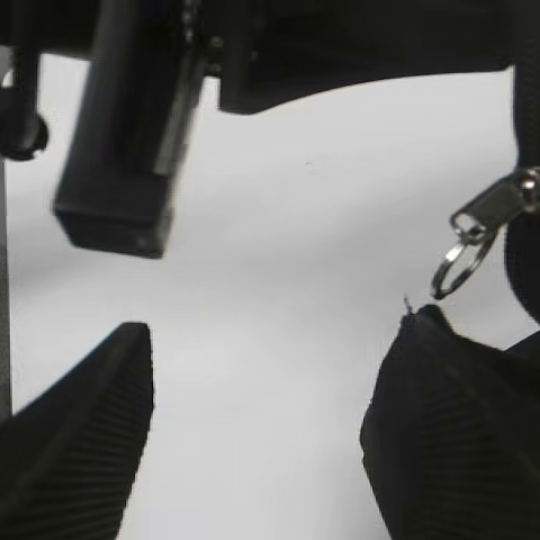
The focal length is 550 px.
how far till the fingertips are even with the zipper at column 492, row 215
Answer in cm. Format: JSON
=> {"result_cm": 3.1}
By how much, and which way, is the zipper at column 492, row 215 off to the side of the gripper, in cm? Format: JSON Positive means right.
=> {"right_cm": 5.7}
